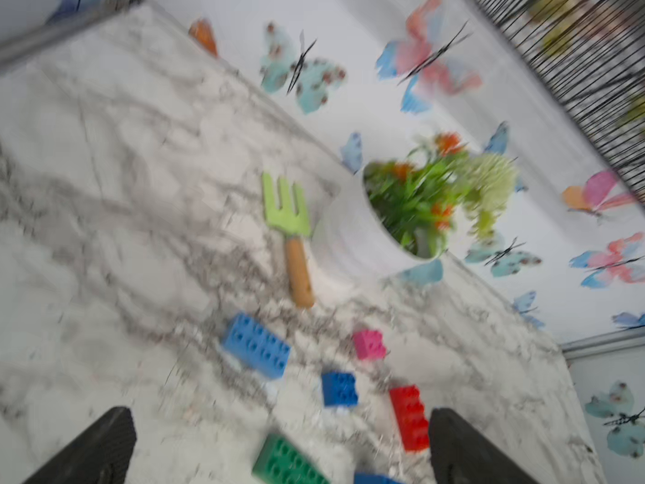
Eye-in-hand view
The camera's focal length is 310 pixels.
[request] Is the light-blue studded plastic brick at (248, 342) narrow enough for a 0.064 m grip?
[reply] Yes.
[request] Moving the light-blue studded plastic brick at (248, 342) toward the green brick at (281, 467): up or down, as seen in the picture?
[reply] Down.
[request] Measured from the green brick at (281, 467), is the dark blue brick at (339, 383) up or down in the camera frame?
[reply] Up.
